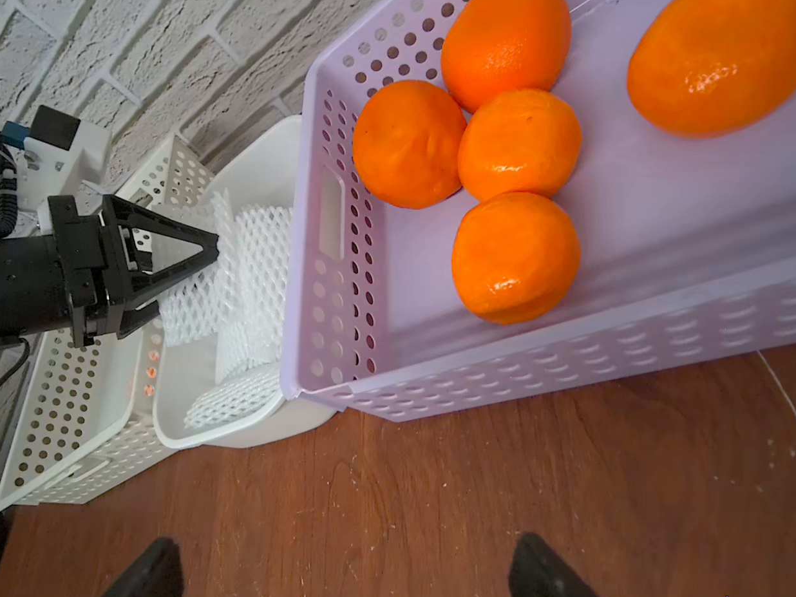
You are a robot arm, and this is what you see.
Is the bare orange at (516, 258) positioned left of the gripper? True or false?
false
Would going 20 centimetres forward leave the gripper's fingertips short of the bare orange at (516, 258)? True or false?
false
